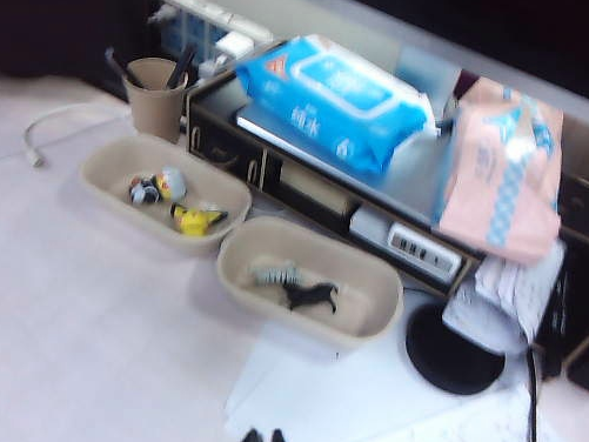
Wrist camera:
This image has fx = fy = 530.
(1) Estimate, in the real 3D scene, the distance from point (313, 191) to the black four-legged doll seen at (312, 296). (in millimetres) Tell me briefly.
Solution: Straight line: 126 mm.
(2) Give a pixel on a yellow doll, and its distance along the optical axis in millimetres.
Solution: (195, 220), 597 mm
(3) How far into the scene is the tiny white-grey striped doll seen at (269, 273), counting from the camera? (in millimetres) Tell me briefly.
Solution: 572 mm from the camera.
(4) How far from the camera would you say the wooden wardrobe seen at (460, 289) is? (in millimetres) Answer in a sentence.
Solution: I don't see a wooden wardrobe.
